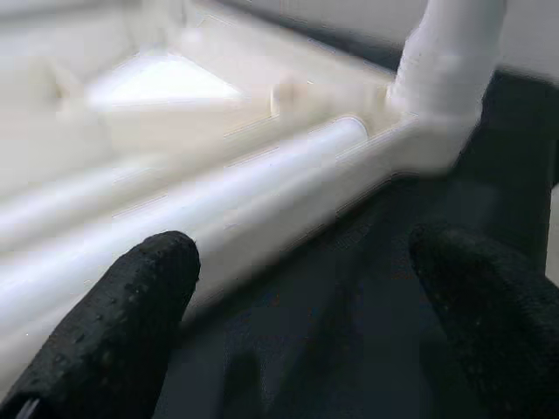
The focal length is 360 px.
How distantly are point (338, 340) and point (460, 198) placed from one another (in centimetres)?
13.7

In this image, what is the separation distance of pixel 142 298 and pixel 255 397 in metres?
0.098

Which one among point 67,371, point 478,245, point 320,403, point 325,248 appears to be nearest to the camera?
point 67,371

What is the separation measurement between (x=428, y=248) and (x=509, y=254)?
0.021m

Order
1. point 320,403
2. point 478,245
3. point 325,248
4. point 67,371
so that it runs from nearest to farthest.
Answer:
point 67,371, point 478,245, point 320,403, point 325,248

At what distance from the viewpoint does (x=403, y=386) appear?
5.67 inches

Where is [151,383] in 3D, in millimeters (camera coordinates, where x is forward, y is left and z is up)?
(69, 25, -34)

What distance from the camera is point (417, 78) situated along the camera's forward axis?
0.217 m

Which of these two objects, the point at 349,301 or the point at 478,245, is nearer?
the point at 478,245

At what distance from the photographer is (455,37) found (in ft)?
0.648

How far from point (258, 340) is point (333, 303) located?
1.59 inches

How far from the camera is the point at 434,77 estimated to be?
0.682 ft

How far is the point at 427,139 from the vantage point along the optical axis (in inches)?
9.17

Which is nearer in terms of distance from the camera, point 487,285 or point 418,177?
point 487,285

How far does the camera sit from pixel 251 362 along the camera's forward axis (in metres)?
0.155

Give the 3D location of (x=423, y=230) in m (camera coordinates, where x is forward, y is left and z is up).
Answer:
(0.097, -0.038, -0.006)

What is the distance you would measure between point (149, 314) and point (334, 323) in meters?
0.117

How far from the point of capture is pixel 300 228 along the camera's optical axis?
0.194 meters

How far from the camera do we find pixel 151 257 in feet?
0.247

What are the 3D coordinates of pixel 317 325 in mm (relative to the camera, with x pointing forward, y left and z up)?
(168, -17, -55)

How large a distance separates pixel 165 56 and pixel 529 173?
33.4 cm

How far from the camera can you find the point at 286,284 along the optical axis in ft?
0.602

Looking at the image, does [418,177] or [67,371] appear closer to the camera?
[67,371]
